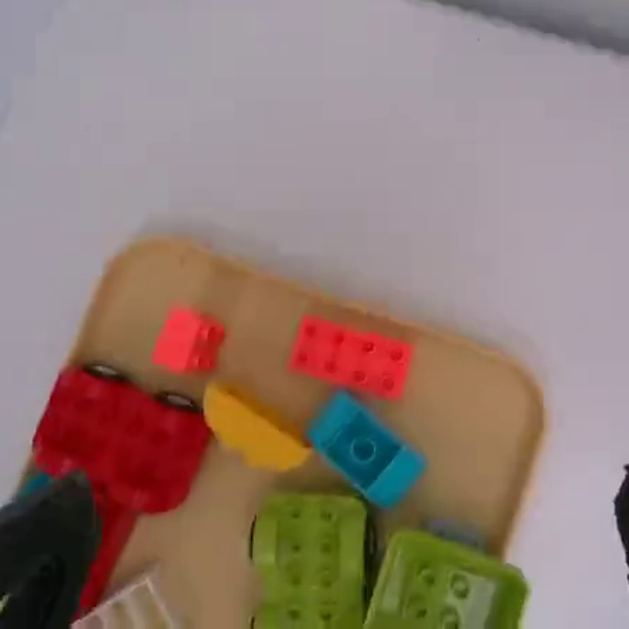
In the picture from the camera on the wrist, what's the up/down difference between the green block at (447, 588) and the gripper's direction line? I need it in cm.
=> down 16.0 cm
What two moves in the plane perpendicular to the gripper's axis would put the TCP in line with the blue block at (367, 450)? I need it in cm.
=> right 0.5 cm / down 12.1 cm
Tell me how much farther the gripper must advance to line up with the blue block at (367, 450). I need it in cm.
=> 14.9 cm
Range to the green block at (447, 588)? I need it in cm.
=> 25.3 cm
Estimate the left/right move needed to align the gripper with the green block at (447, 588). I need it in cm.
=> right 4.3 cm
